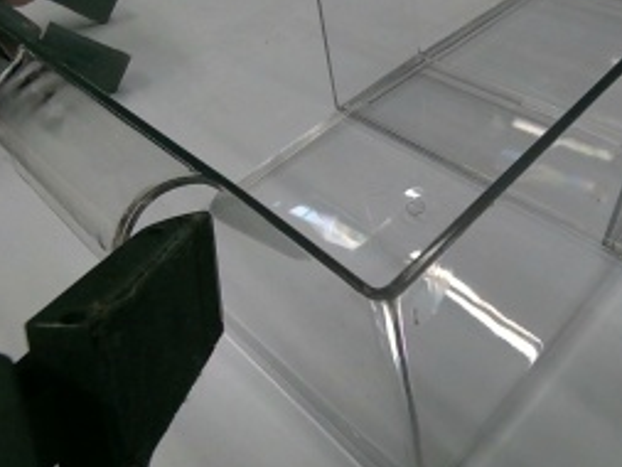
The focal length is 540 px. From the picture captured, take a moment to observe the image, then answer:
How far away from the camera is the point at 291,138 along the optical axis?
0.825ft

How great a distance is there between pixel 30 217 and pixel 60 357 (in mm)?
200

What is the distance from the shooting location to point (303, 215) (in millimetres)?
216

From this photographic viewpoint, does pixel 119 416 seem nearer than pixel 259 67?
Yes

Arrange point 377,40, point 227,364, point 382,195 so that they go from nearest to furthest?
point 227,364, point 382,195, point 377,40

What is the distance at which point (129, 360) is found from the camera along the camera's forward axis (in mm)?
71

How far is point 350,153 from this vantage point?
23.6 centimetres

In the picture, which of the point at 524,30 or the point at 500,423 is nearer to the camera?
the point at 500,423

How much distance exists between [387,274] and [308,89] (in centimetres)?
13.0

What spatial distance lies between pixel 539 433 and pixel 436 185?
0.10 metres

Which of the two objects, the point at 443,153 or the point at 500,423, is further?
the point at 443,153

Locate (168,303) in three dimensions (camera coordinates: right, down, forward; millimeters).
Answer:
(-20, 10, 80)

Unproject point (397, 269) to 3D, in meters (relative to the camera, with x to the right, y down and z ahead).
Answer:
(0.031, 0.013, 0.189)

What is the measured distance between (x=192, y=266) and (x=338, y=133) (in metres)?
0.17

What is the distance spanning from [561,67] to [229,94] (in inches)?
6.77

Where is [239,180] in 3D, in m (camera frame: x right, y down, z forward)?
(-0.030, -0.023, 0.238)

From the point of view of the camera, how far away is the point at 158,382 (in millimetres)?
78

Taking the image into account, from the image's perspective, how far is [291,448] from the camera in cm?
15.4

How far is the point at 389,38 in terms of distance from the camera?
248mm

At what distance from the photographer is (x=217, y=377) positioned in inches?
6.85

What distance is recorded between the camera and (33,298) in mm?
213

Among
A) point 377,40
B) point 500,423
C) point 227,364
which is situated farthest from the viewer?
point 377,40
